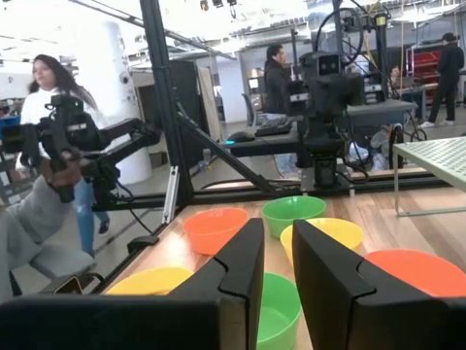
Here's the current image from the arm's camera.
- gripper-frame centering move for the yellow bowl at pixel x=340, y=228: 13 cm right, 20 cm down
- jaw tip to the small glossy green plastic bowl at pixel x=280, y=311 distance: 30 cm
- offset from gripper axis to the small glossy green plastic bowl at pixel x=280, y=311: 2 cm right, 23 cm down
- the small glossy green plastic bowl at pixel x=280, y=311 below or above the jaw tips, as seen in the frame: below
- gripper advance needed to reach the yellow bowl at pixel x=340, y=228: 34 cm
